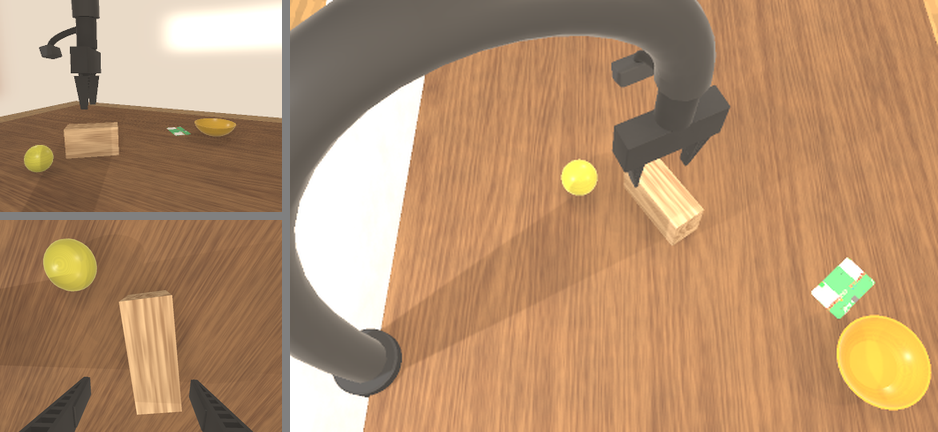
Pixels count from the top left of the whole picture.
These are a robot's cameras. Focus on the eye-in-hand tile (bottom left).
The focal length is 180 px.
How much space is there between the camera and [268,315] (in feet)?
0.767

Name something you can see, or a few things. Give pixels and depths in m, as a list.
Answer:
- block (152, 351): 0.178 m
- ball (70, 264): 0.178 m

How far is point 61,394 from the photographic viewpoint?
283 millimetres

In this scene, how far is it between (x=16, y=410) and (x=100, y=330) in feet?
0.674

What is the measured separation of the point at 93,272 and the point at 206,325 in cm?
16.0

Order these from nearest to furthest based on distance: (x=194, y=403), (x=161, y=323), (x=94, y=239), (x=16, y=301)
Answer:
(x=194, y=403) < (x=161, y=323) < (x=94, y=239) < (x=16, y=301)

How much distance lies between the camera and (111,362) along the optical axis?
263 millimetres

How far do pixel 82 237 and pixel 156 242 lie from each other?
0.304ft

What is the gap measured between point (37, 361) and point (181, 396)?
226mm

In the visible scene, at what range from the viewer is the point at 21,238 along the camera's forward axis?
22.6cm

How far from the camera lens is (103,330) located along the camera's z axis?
0.251 meters

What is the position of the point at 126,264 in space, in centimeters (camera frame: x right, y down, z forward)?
(-1.9, -7.9, 22.7)

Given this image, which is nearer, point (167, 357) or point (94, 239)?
point (167, 357)

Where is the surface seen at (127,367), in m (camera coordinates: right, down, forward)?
(-0.020, 0.061, 0.264)

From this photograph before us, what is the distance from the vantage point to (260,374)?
0.840 ft

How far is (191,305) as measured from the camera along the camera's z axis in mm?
236

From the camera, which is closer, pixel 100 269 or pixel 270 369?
pixel 100 269

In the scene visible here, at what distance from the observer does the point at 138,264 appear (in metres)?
0.226
